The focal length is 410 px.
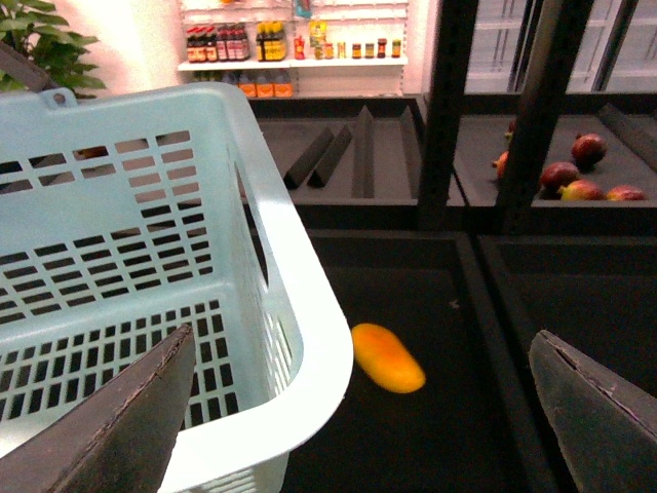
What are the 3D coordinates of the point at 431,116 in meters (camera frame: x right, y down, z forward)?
(0.179, -0.234, 0.707)

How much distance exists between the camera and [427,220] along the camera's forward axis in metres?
0.820

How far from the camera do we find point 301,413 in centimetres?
12.5

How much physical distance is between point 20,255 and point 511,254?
0.719 meters

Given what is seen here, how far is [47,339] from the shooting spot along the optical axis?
384 millimetres

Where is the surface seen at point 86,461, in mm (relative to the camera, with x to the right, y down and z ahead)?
(-37, 32, 62)

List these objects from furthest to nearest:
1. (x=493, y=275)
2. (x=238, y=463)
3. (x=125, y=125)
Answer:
(x=493, y=275) > (x=125, y=125) > (x=238, y=463)

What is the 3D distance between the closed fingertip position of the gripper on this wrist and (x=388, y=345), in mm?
496

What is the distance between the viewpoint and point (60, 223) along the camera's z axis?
33.5 centimetres

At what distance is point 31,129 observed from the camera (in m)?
0.294

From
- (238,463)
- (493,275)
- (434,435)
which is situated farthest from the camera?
(493,275)

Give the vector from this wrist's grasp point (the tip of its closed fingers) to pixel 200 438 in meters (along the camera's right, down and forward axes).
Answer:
(-0.046, 0.033, 0.020)

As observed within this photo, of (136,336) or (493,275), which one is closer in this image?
(136,336)

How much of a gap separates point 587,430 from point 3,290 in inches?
17.32

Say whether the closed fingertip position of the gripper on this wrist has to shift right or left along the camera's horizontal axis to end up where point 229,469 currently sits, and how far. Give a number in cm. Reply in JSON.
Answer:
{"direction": "left", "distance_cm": 3.6}

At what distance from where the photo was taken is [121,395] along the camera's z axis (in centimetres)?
7.3

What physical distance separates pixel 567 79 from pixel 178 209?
1.966 ft

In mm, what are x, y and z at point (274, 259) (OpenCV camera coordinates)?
(-24, 3, 181)

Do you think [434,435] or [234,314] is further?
[434,435]

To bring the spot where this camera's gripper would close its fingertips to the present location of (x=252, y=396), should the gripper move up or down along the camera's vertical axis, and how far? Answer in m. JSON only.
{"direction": "down", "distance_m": 0.100}

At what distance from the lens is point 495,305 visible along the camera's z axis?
682mm

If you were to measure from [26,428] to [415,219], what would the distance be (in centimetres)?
67.6

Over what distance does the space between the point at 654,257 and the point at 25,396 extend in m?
0.924

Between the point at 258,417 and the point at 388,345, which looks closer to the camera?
the point at 258,417

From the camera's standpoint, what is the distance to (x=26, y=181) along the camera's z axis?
0.316 meters

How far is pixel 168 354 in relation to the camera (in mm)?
85

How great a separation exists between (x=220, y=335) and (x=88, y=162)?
0.185m
